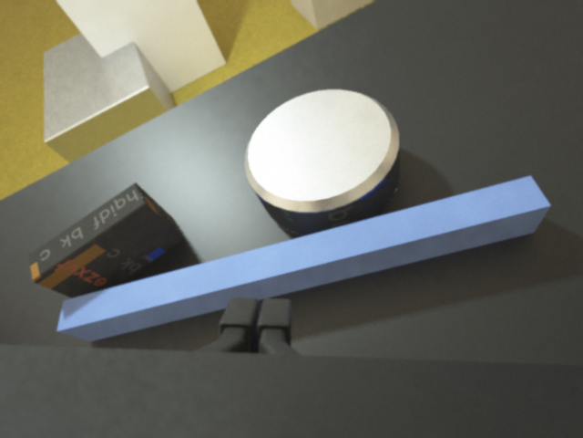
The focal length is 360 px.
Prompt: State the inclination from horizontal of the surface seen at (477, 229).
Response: 90 deg

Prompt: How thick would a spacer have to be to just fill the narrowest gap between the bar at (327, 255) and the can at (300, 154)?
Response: 0.7 cm

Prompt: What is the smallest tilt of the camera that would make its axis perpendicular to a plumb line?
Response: 56 deg

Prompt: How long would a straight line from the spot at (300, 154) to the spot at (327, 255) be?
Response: 5.7 cm

